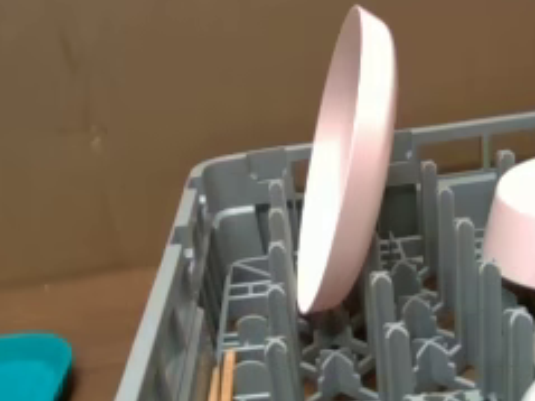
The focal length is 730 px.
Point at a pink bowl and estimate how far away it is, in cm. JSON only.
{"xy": [341, 256], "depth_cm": 37.4}
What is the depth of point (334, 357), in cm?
40.9
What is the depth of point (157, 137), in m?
0.600
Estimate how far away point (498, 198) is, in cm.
43.0
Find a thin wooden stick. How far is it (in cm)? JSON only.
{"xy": [227, 384], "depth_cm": 42.0}
